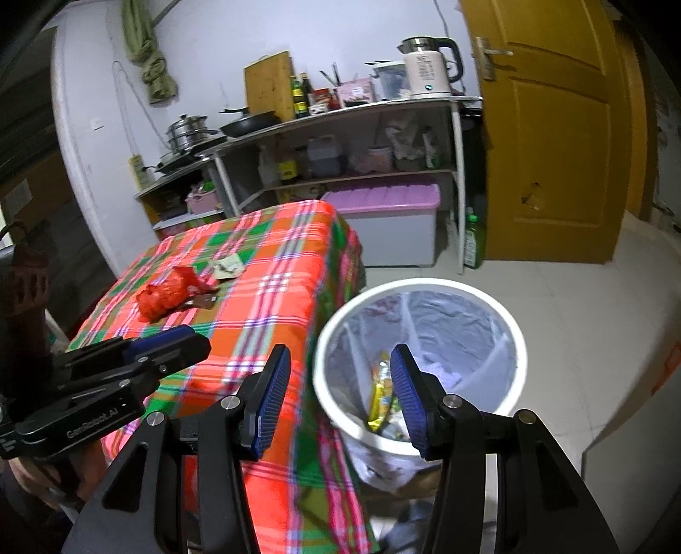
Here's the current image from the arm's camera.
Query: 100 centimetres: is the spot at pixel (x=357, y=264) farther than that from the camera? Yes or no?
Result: No
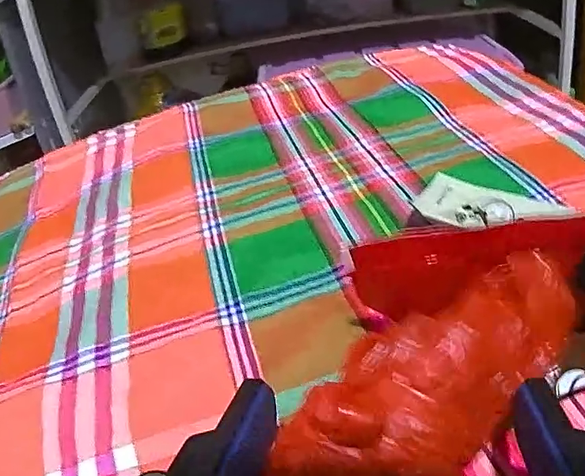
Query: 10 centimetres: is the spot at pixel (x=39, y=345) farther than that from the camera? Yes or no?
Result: Yes
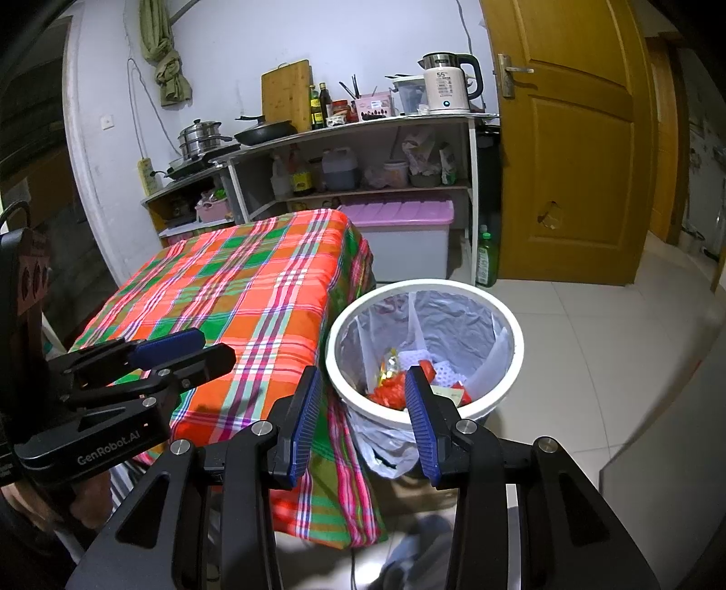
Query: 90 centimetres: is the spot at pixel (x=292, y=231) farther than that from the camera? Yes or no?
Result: No
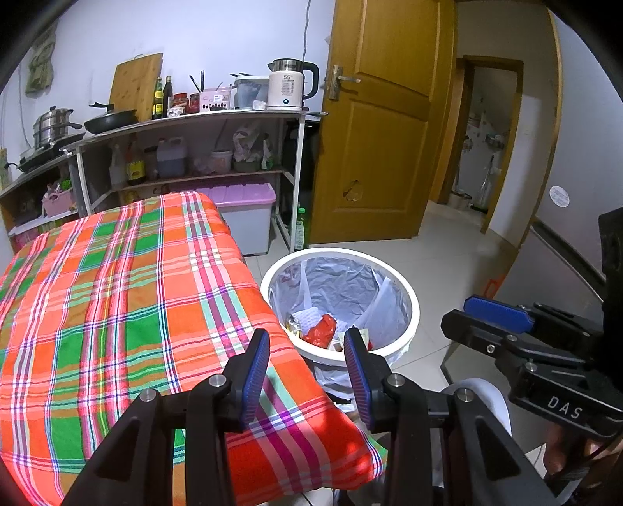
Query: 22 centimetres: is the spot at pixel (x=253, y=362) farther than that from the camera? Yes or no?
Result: No
